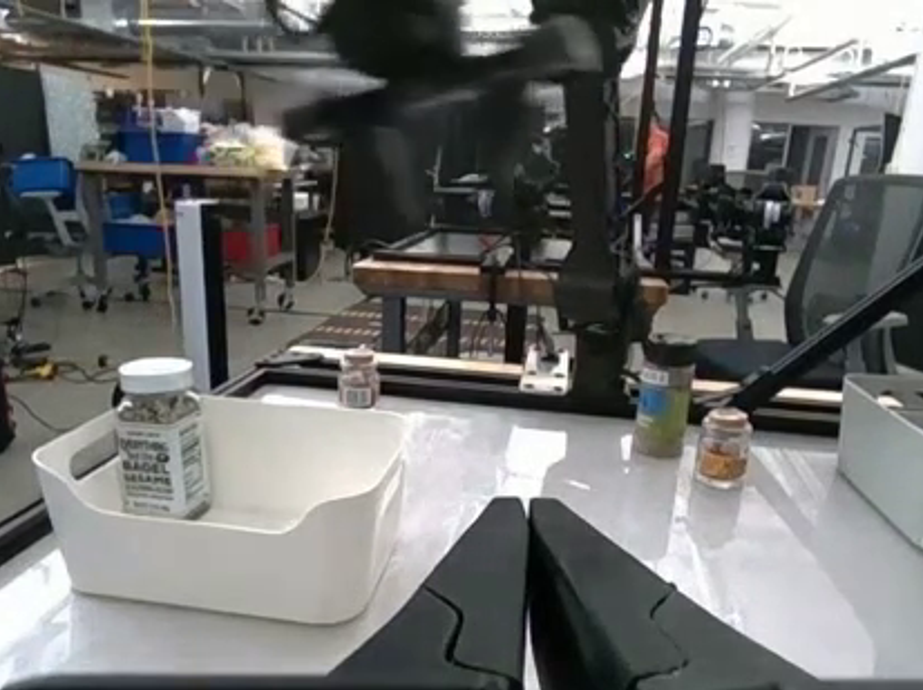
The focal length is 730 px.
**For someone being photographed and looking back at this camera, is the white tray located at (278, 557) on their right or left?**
right

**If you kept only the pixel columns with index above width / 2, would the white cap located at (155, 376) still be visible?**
no

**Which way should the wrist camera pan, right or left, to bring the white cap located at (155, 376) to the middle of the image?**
left

